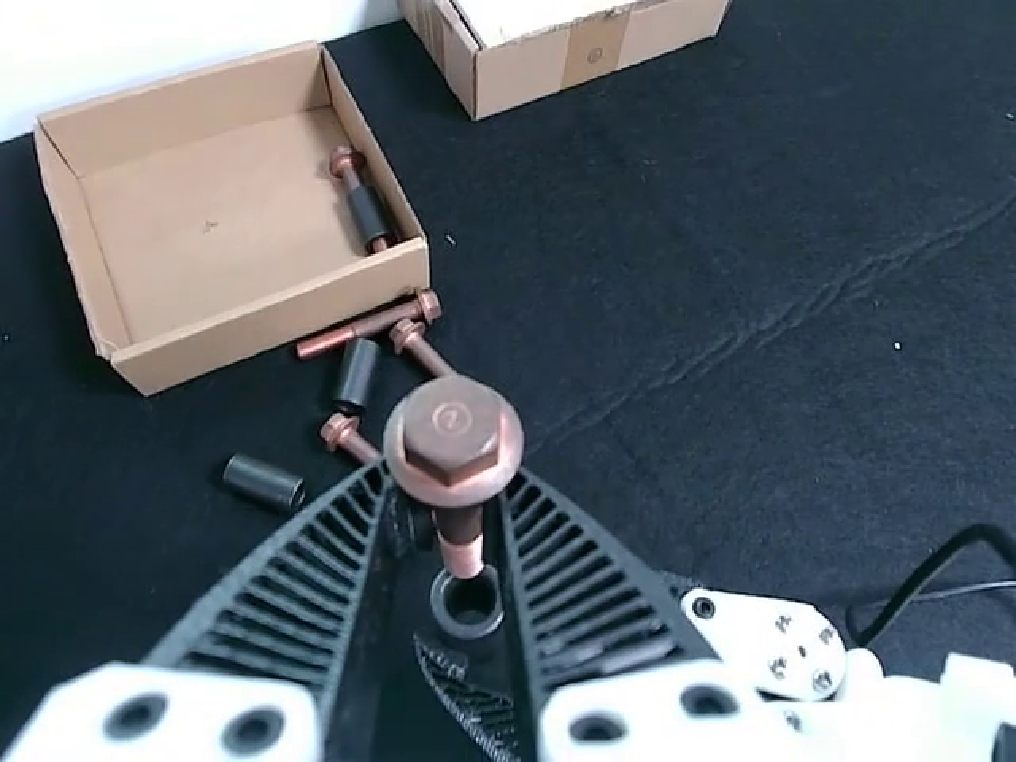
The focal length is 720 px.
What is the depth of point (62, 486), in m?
0.328
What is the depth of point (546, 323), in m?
0.377
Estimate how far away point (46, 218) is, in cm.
39.1
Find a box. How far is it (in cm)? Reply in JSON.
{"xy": [272, 326], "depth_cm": 34.4}
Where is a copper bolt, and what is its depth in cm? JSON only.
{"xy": [451, 438], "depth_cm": 10.7}
